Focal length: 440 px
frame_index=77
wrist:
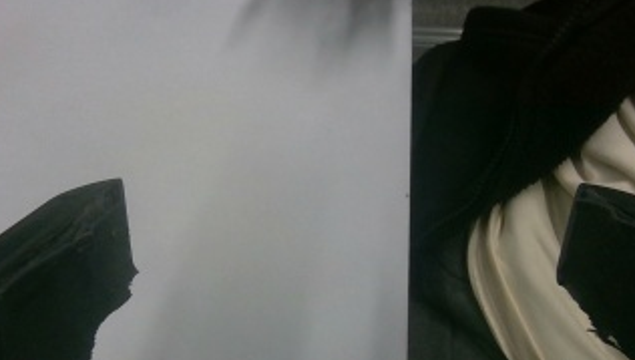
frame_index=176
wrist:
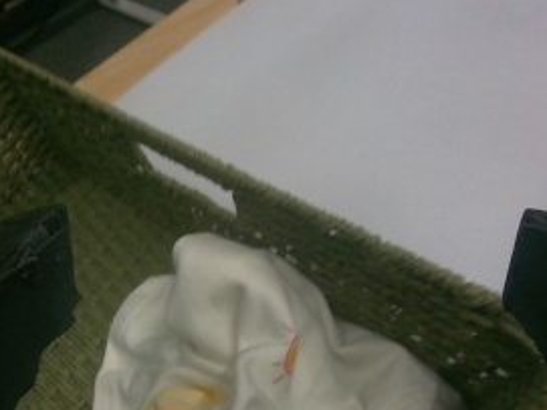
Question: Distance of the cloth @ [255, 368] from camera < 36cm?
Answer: Yes.

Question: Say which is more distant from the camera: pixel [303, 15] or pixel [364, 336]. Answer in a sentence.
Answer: I think pixel [303, 15].

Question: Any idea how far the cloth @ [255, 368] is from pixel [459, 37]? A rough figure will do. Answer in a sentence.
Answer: That's roughly 40cm.

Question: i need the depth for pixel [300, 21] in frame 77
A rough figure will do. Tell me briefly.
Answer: Somewhere near 37cm.

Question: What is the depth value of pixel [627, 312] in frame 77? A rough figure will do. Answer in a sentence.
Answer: It's 7cm away.

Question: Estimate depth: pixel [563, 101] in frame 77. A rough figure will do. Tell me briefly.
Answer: Around 25cm.

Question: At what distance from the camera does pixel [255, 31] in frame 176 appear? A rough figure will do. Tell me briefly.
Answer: About 49cm from the camera.

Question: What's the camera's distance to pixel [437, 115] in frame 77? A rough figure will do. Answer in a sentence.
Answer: Its depth is about 32cm.

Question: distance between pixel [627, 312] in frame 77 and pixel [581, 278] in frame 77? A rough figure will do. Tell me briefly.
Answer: Approximately 1cm.

